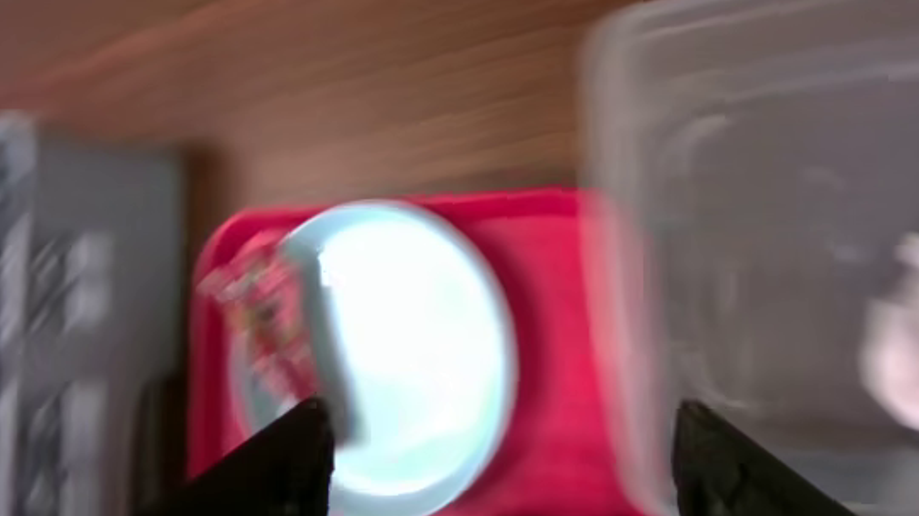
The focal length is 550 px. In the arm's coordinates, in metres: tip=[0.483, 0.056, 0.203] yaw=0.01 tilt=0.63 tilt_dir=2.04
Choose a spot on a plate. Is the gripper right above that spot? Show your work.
Plate: pixel (405, 363)
Where the gripper would land: (626, 339)
Gap right in the picture ~ -0.127 m
Gap up in the picture ~ -0.018 m
Picture right, in the arm's axes = (cos(yaw), sin(yaw)) = (cos(0.01), sin(0.01)) = (1.000, 0.010)
Picture up, in the arm's axes = (-sin(yaw), cos(yaw)) = (-0.010, 1.000)
Move = gap right * picture right + gap up * picture up = -0.127 * (1.000, 0.010) + (-0.018) * (-0.010, 1.000) = (-0.127, -0.019) m
New position = tip + move = (0.483, 0.056) + (-0.127, -0.019) = (0.356, 0.037) m
Distance to move = sqrt((-0.127)**2 + (-0.019)**2) = 0.128 m
Lined up (within 0.02 m)? 0.128 >= 0.02, so no
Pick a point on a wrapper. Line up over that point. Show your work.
Wrapper: pixel (261, 319)
Where the gripper would land: (626, 339)
Gap right in the picture ~ -0.220 m
Gap up in the picture ~ 0.006 m
Picture right, in the arm's axes = (cos(yaw), sin(yaw)) = (cos(0.01), sin(0.01)) = (1.000, 0.010)
Picture up, in the arm's axes = (-sin(yaw), cos(yaw)) = (-0.010, 1.000)
Move = gap right * picture right + gap up * picture up = -0.220 * (1.000, 0.010) + 0.006 * (-0.010, 1.000) = (-0.220, 0.004) m
New position = tip + move = (0.483, 0.056) + (-0.220, 0.004) = (0.263, 0.060) m
Distance to move = sqrt((-0.220)**2 + 0.004**2) = 0.220 m
Lined up already (within 0.02 m)? 0.220 >= 0.02, so no
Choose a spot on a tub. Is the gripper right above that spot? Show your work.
Tub: pixel (780, 174)
Where the gripper would land: (626, 339)
Gap right in the picture ~ 0.078 m
Gap up in the picture ~ 0.082 m
Picture right, in the arm's axes = (cos(yaw), sin(yaw)) = (cos(0.01), sin(0.01)) = (1.000, 0.010)
Picture up, in the arm's axes = (-sin(yaw), cos(yaw)) = (-0.010, 1.000)
Move = gap right * picture right + gap up * picture up = 0.078 * (1.000, 0.010) + 0.082 * (-0.010, 1.000) = (0.077, 0.083) m
New position = tip + move = (0.483, 0.056) + (0.077, 0.083) = (0.560, 0.139) m
Distance to move = sqrt(0.077**2 + 0.083**2) = 0.113 m
Lined up (within 0.02 m)? 0.113 >= 0.02, so no
